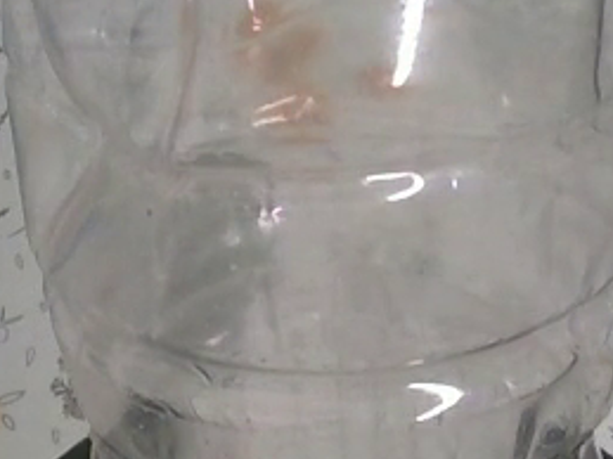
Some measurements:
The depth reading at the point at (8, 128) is 38.5 centimetres.
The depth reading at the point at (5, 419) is 34.7 centimetres.
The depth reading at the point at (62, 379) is 35.0 centimetres.
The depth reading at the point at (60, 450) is 34.1 centimetres.
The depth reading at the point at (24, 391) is 35.0 centimetres.
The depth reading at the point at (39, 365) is 35.2 centimetres.
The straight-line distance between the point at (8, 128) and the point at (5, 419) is 11.9 centimetres.
